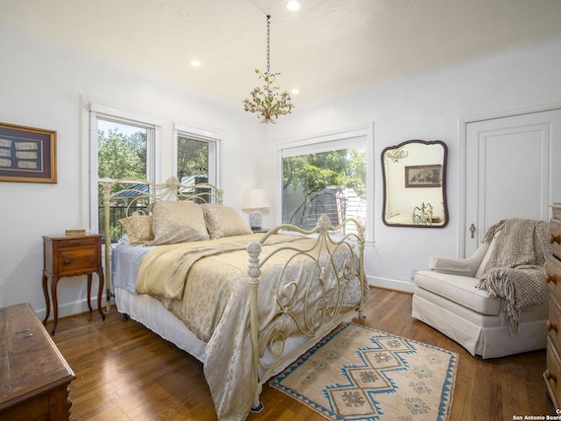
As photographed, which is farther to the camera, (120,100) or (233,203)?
(233,203)

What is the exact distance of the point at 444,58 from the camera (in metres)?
2.92

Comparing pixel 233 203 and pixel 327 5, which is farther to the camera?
pixel 233 203

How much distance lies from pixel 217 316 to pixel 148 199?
2.39 metres

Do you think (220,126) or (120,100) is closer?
(120,100)

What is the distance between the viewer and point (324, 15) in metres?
2.26

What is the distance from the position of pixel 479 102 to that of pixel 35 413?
13.4ft

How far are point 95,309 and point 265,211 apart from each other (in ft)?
9.18

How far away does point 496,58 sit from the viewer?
2.88 m

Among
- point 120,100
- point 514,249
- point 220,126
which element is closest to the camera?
point 514,249

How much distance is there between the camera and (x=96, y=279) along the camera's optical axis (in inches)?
117

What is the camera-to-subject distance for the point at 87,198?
2.87 meters

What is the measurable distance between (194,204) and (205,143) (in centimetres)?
134

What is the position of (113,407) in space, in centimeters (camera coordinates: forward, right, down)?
(150, -92, 109)

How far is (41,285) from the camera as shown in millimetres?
2612

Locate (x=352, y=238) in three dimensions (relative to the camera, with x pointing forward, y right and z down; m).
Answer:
(4.27, 1.13, 0.44)

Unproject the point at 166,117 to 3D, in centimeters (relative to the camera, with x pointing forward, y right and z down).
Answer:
(354, -149, -120)

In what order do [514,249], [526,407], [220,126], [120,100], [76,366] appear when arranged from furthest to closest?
[220,126] → [120,100] → [514,249] → [76,366] → [526,407]

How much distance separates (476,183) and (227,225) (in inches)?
114

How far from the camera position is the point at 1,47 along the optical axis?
7.83ft

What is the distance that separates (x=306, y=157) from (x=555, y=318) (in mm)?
3593

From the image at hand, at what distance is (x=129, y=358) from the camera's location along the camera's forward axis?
1987 mm

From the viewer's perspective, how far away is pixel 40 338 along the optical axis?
1.09 metres
